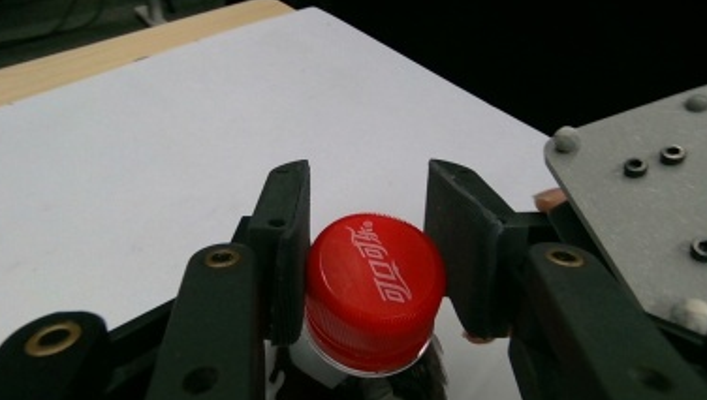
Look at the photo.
[request] checking depth order, the spot at (401, 162) or the red cap nearer the camera?
[reply] the red cap
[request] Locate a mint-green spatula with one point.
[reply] no mint-green spatula in this image
